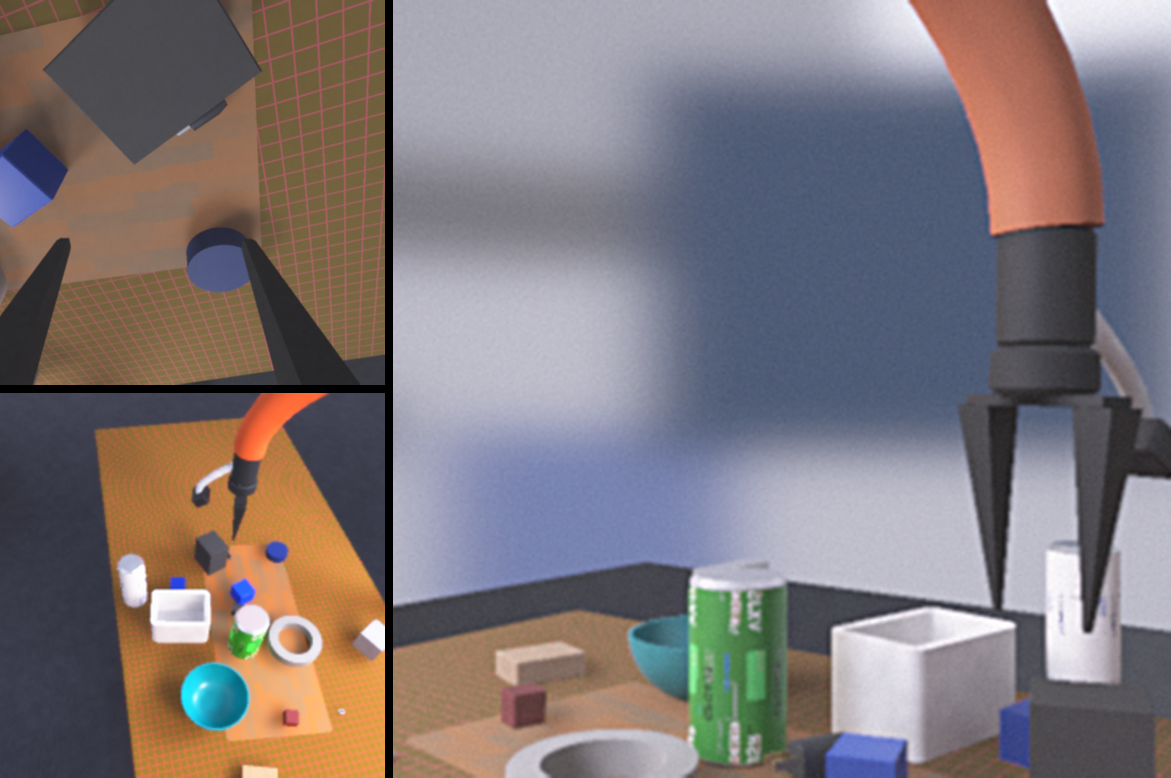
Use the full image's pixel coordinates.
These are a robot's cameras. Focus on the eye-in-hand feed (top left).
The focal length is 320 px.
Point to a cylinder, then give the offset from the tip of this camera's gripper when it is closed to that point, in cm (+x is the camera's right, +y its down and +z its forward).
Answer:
[217,260], offset (3.1, 3.7, 15.1)

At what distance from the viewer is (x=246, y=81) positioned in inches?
4.85

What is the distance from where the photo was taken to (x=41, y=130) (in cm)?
20.7

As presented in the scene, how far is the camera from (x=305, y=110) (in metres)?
0.215

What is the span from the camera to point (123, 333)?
33.9 cm

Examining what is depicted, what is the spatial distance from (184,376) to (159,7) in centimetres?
40.8

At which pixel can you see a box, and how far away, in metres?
(152,69), 0.118 metres

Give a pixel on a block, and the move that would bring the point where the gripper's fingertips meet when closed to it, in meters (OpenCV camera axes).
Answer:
[17,179], offset (-0.092, -0.024, 0.077)

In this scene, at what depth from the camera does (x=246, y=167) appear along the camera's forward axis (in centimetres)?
23.5

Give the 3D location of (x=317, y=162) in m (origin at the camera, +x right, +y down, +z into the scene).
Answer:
(0.088, -0.021, 0.237)

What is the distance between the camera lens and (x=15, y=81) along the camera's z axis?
188mm

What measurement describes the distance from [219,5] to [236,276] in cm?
20.8

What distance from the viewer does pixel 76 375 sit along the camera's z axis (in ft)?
1.256

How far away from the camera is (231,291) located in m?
0.310

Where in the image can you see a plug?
[205, 117]

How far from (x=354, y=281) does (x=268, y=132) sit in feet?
0.592

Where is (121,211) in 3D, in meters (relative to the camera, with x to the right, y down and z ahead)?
(-0.057, 0.015, 0.249)
